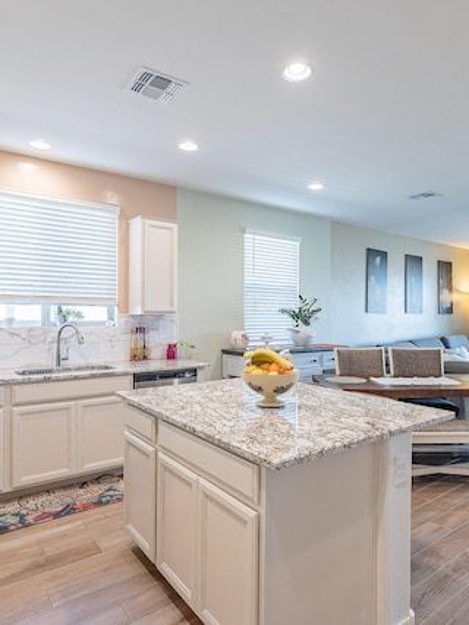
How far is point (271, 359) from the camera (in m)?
2.04
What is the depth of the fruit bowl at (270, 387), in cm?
198.8
